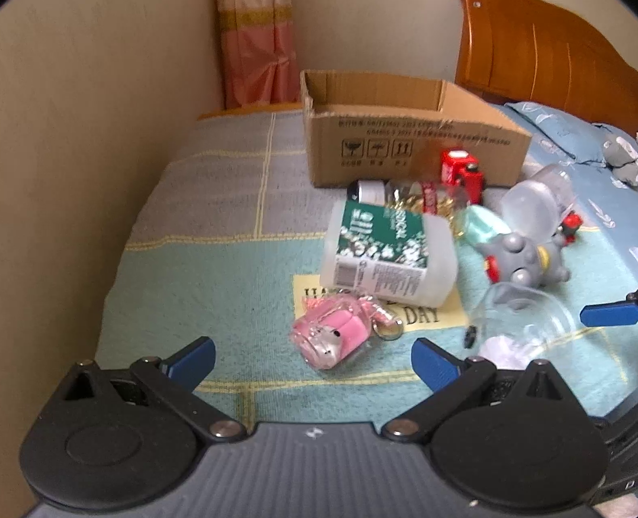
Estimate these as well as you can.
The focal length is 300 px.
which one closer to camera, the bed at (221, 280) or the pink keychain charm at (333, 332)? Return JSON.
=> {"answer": "pink keychain charm"}
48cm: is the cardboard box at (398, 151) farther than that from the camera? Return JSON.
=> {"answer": false}
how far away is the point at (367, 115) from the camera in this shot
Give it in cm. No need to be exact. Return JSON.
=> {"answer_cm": 24}
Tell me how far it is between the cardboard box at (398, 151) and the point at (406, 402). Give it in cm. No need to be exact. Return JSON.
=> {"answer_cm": 22}
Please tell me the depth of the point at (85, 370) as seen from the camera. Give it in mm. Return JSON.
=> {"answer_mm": 73}
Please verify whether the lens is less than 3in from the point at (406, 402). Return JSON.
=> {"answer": false}
